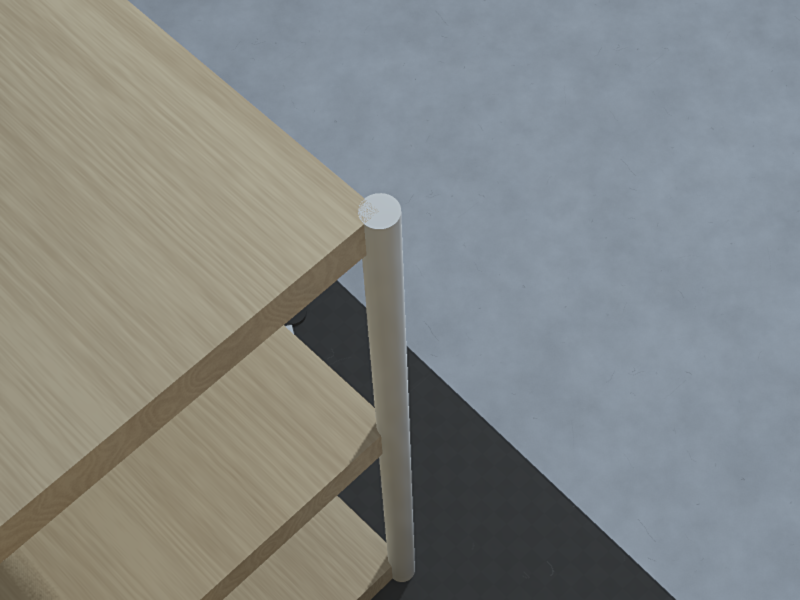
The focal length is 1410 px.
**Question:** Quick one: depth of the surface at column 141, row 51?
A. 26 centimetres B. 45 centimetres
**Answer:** B

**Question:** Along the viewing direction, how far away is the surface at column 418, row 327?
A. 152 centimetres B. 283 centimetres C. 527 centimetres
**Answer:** A

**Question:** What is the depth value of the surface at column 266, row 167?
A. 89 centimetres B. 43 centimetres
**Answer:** B

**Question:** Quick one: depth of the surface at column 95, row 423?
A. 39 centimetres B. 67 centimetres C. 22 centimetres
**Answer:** A

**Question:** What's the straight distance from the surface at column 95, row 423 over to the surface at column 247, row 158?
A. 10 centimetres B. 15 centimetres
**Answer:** A

